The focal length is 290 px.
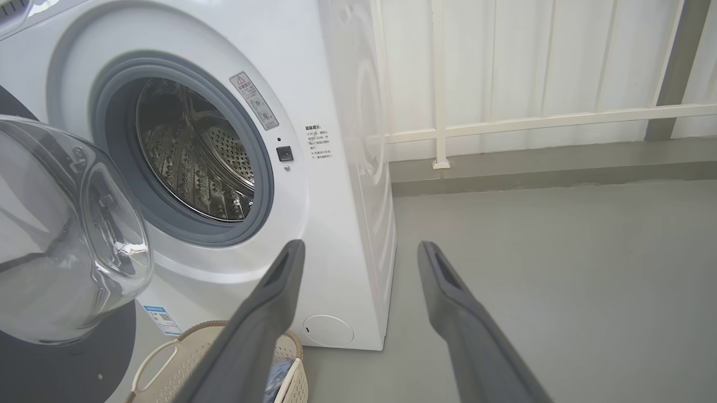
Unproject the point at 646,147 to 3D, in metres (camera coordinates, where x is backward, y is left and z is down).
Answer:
(-1.115, -1.115, -0.212)

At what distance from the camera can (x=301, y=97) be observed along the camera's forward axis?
1.234 ft

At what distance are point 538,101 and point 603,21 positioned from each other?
298mm

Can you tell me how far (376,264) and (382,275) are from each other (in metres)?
0.08

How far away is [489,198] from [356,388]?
86.7 centimetres

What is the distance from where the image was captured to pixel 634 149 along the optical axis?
1.12 meters

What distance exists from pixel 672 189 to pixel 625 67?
454mm

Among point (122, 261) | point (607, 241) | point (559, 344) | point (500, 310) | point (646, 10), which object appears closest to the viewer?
point (122, 261)

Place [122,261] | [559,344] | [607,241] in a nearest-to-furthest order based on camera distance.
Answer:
[122,261], [559,344], [607,241]

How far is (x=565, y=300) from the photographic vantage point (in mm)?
650

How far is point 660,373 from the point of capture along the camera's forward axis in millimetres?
465

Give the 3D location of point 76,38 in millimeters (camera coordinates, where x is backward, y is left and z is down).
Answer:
(-415, 418, -244)

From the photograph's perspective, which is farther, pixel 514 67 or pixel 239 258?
pixel 514 67

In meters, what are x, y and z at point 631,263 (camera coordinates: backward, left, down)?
(-0.710, -0.692, 0.156)

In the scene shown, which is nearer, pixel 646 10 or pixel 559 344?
pixel 559 344

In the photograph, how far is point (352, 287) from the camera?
51.3 centimetres

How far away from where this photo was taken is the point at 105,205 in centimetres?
35.9

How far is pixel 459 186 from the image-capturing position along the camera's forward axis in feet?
3.91

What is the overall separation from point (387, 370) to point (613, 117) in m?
1.20

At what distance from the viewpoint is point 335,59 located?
0.36 meters

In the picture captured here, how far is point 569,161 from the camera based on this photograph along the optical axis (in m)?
1.13

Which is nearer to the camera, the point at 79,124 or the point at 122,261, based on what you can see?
the point at 122,261

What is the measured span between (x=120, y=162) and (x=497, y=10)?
120.9cm
